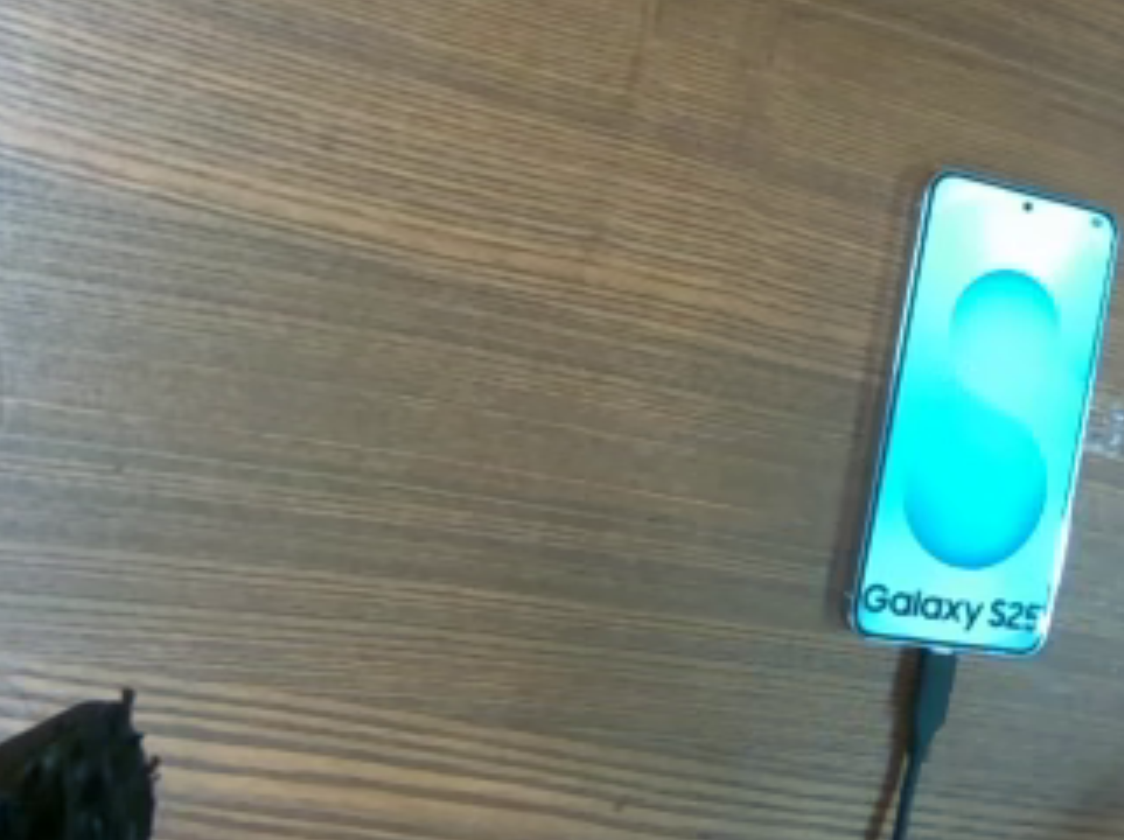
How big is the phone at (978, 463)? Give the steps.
Actual size ≈ 14.6 cm
Edge pixels: (944, 648), (1030, 190)
Apparent size = sqrt((1030 - 944)^2 + (648 - 190)^2) = 466 px
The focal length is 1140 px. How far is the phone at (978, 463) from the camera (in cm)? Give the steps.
Depth = focal length * actual size / apparent size = 1140 * 14.6 / 466 = 35.7 cm
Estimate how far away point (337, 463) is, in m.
0.306
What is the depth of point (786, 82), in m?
0.341
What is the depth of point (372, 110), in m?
0.305
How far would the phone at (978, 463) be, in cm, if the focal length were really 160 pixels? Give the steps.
Depth = focal length * actual size / apparent size = 160 * 14.6 / 466 = 5.0 cm
